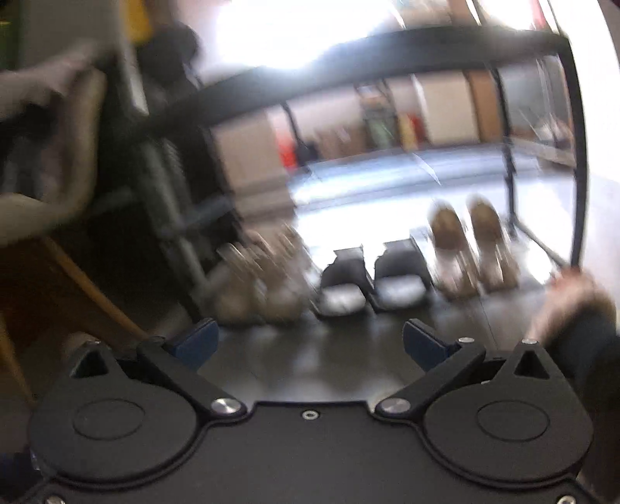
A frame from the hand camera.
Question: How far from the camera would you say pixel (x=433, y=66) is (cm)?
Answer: 31.1 centimetres

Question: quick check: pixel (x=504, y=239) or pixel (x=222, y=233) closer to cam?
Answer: Pixel (x=504, y=239)

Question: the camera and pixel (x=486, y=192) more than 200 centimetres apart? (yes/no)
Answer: No

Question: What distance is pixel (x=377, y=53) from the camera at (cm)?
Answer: 29.5 centimetres

